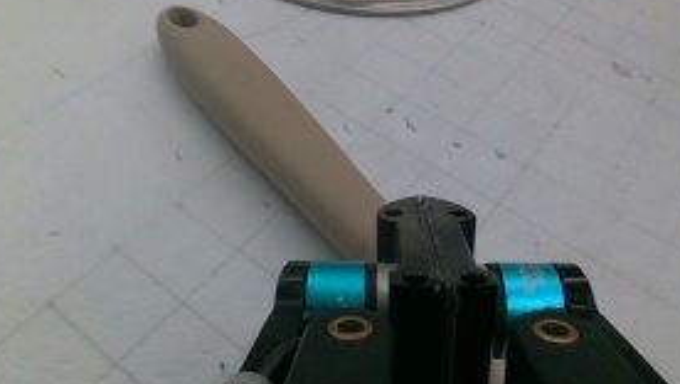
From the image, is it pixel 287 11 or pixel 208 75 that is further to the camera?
pixel 287 11

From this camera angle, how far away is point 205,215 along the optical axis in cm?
14.9

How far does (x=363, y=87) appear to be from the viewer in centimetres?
18.7

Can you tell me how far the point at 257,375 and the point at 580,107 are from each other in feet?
0.535

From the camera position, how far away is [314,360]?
0.060 m

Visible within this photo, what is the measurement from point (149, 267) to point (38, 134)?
61 mm

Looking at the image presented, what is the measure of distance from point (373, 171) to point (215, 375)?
2.91 inches

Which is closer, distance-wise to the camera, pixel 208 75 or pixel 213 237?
pixel 213 237

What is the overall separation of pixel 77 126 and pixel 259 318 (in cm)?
8.7

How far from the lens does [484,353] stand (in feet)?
0.237

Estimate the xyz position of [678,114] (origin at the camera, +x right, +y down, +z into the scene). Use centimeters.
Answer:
(12.3, -2.8, 18.7)

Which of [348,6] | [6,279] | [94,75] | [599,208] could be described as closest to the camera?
[6,279]

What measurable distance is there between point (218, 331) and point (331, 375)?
0.077 metres

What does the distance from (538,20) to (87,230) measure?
0.185m

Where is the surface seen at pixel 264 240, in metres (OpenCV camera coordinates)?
(-0.020, 0.013, 0.145)

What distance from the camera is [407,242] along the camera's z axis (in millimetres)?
83

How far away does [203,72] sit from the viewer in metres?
0.168

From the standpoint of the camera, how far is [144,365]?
0.400 ft

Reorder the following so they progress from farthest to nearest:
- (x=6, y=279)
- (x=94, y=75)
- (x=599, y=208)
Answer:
(x=94, y=75) → (x=599, y=208) → (x=6, y=279)

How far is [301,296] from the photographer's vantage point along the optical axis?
0.250ft

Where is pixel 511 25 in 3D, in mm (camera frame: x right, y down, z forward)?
(69, -67, 215)

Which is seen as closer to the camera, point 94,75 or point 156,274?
point 156,274

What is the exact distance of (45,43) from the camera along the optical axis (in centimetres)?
19.2
